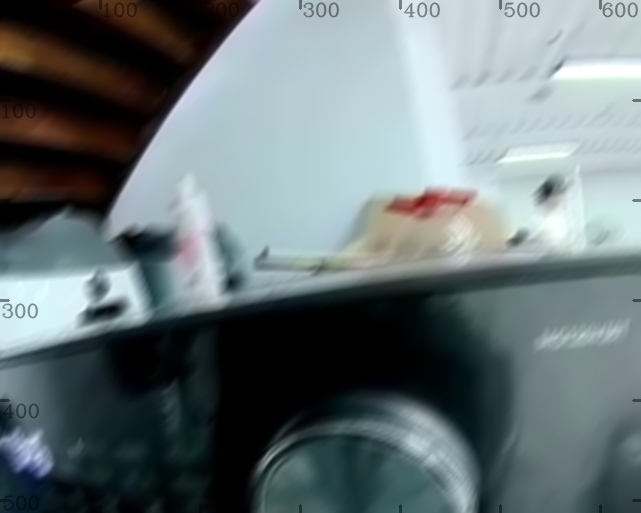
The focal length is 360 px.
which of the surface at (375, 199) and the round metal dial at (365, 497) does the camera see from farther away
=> The surface at (375, 199) is the farther one.
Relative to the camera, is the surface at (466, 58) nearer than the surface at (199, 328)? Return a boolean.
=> False
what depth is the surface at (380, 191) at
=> Close to 159 cm.
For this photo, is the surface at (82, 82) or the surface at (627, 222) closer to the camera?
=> The nearer one is the surface at (82, 82).
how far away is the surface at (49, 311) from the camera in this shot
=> Its depth is about 58 cm.
